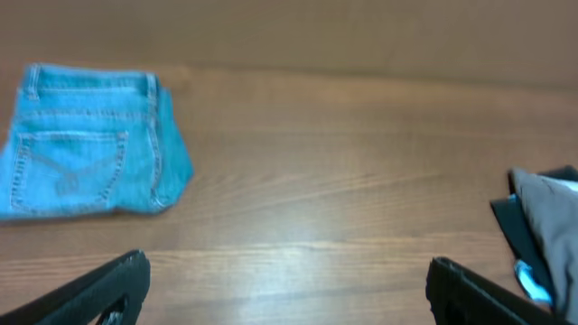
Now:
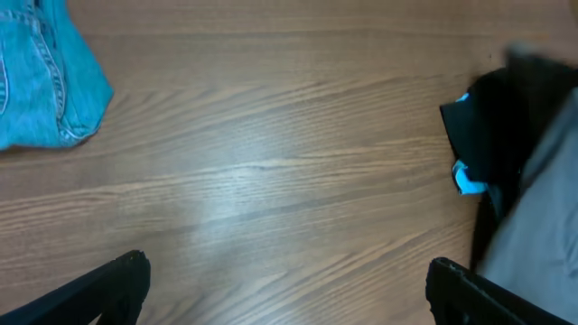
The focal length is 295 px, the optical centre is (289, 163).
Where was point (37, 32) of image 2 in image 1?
[152, 127]
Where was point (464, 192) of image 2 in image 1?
[533, 297]
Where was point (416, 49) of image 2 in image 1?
[459, 149]
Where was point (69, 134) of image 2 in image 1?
[156, 202]
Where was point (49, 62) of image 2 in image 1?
[155, 147]
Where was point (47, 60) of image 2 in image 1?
[154, 145]
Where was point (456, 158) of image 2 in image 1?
[516, 257]
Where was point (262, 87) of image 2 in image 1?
[315, 176]
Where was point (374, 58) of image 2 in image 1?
[418, 156]
